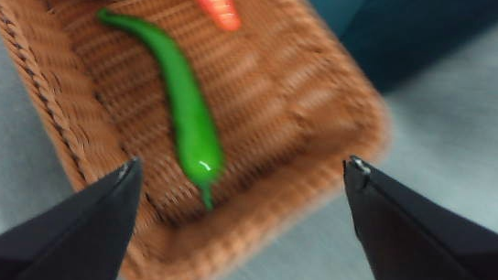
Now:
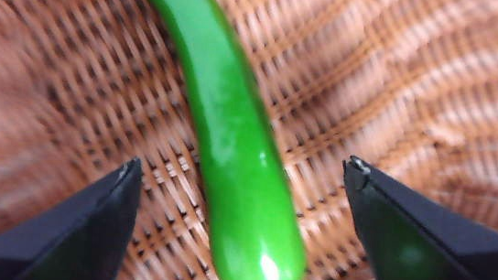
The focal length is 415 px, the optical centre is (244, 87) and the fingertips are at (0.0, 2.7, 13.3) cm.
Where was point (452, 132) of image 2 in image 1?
[304, 113]
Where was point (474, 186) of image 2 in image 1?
[316, 138]
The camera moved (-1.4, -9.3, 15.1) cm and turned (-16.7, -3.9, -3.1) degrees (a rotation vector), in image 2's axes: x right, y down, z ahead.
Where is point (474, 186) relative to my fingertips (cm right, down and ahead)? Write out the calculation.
Match in image 1: (316, 138)
Lens distortion: small
Corrected for the turn = (316, 138) rotated by (16.7, 3.9, 3.1) degrees = (347, 21)
Shift in y = 21 - 186 = -165 px
Pixels from centre = 21 - 87 = -66 px
Depth = (focal length · move down - pixels from centre · move ahead) / shift = (415 · (-9.3) - (-66) · 15.1) / (-165) = (-3859.5 - (-996.6)) / (-165) = -2862.9 / (-165) = 17.4 cm
Right of the camera = (x - centre x) · depth / focal length = (474 - 244) · 17.4 / 415 = 9.6 cm
Down from the camera = (y - centre y) · depth / focal length = (186 - 87) · 17.4 / 415 = 4.2 cm
Offset = (right, down, depth) - fingertips = (9.6, 4.2, 17.4) - (0.0, 2.7, 13.3) = (9.6, 1.5, 4.1) cm
Would the fingertips close on that exact spot? no
